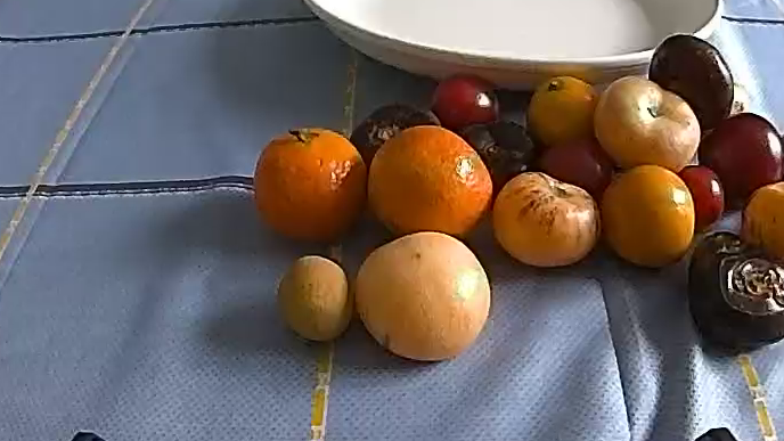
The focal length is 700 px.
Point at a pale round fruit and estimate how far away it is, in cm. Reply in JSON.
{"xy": [424, 288], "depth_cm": 22.8}
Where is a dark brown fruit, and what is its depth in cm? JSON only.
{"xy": [684, 62], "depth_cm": 27.8}
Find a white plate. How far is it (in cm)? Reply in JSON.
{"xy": [513, 0], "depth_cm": 43.1}
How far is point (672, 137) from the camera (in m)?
0.267
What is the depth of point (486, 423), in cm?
21.9
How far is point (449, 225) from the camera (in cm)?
25.6
